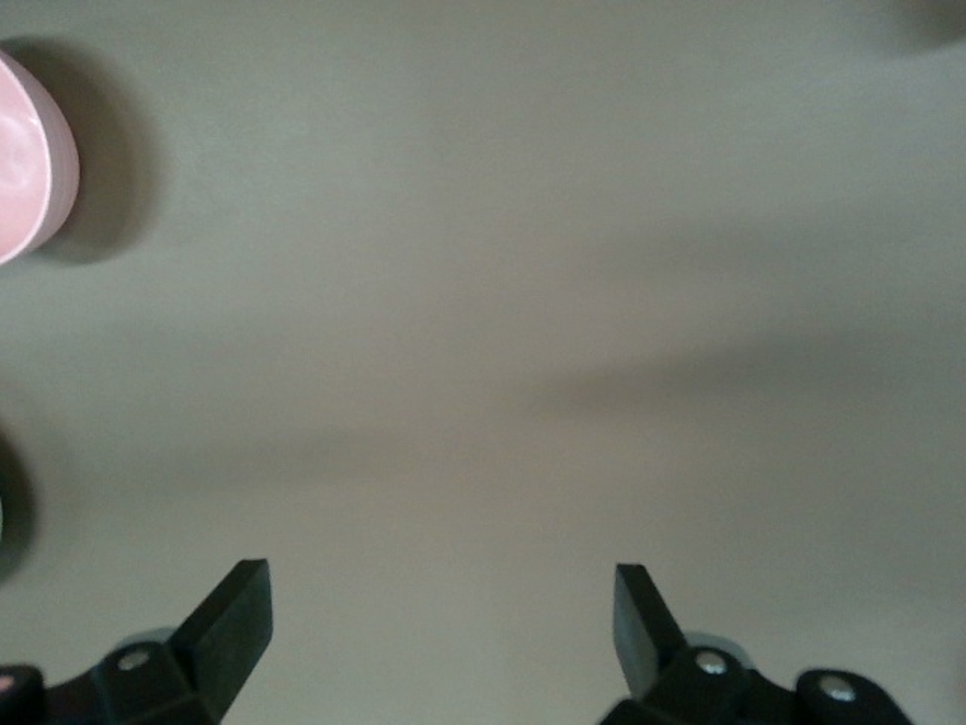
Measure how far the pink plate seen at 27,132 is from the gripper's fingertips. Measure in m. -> Distance is 0.390 meters.
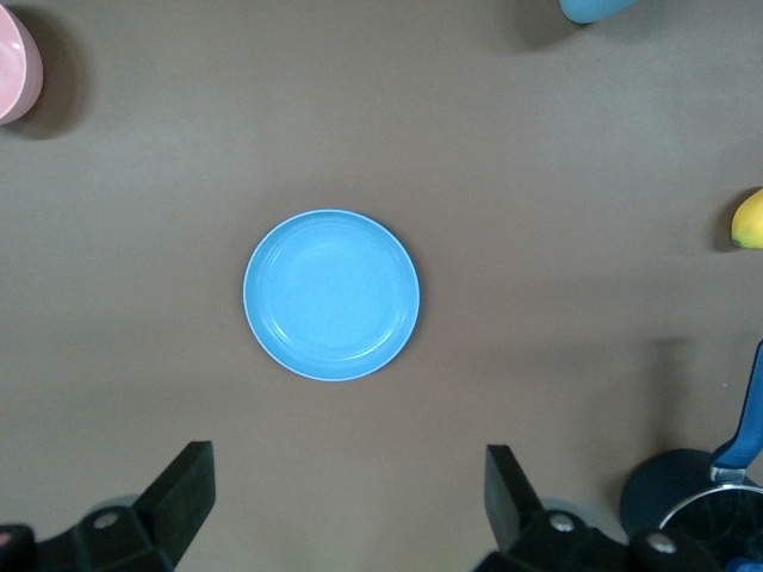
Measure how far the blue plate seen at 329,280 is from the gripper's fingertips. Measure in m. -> Distance is 0.385 meters.
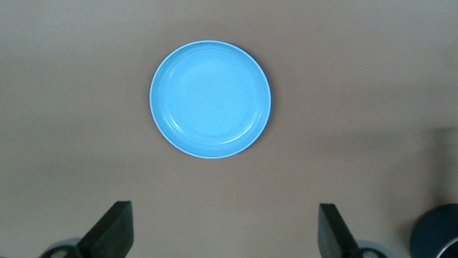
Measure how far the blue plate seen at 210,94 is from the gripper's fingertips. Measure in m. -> Distance is 0.383 meters.
